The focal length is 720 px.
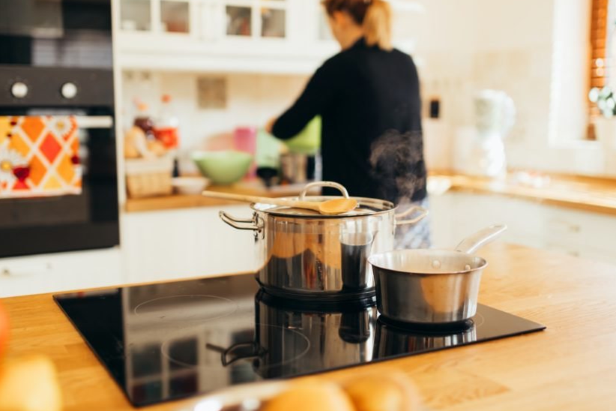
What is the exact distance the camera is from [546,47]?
3.23 meters

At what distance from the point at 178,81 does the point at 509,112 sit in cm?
149

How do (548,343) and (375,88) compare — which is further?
(375,88)

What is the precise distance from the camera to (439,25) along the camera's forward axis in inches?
142

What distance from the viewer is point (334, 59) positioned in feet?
7.28

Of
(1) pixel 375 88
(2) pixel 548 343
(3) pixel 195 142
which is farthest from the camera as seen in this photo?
(3) pixel 195 142

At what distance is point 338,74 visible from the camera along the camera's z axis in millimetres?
2213

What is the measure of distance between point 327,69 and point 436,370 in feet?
4.99

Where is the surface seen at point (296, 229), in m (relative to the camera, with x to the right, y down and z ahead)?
(-0.02, 0.03, 1.06)

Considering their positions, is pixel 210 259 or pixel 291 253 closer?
pixel 291 253

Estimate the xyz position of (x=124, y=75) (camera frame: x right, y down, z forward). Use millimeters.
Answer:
(-769, -546, 3017)

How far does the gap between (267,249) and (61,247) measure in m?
1.45

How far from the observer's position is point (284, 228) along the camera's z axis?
42.2 inches

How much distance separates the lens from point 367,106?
223cm

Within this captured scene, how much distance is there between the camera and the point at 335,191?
241 centimetres

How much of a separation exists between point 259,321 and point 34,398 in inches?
21.0

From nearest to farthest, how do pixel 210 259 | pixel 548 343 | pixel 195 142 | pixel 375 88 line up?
pixel 548 343
pixel 375 88
pixel 210 259
pixel 195 142

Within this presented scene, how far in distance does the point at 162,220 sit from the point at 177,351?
5.71ft

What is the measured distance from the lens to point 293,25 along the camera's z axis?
2916mm

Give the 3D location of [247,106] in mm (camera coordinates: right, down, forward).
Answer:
(-274, -451, 3263)

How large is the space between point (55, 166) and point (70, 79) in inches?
11.3

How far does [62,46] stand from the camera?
7.52 feet

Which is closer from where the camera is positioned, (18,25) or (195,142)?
(18,25)
